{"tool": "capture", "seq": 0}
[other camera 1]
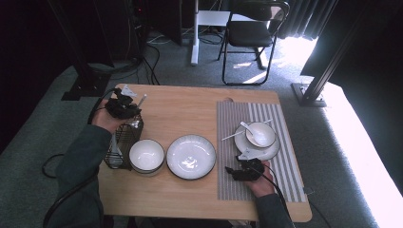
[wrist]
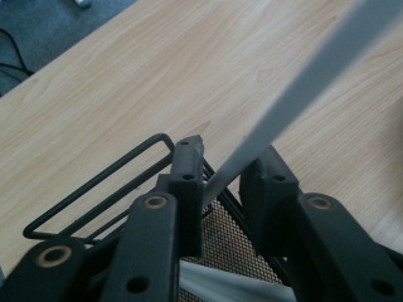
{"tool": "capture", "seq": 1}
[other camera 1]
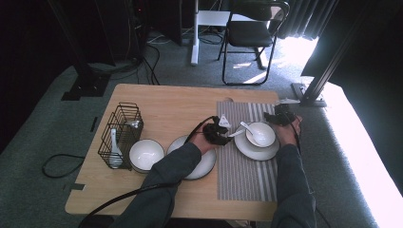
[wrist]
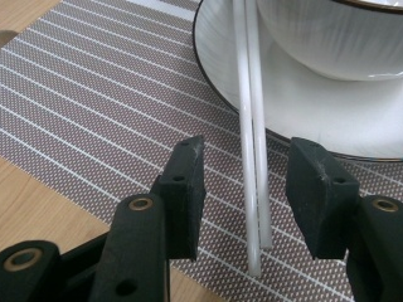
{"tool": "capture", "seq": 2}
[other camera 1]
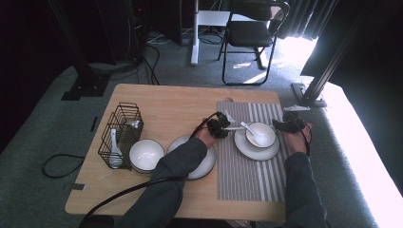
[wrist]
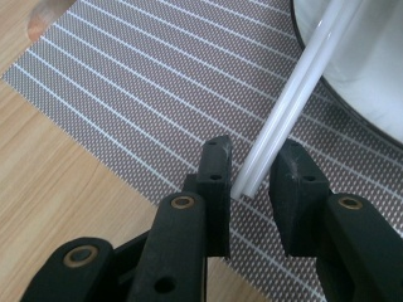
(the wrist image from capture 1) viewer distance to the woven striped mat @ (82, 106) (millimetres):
181
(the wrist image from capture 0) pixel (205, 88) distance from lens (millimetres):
281
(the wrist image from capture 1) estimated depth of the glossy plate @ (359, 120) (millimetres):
142
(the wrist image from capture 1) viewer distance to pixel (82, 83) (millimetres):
191
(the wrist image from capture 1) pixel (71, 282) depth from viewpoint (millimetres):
63
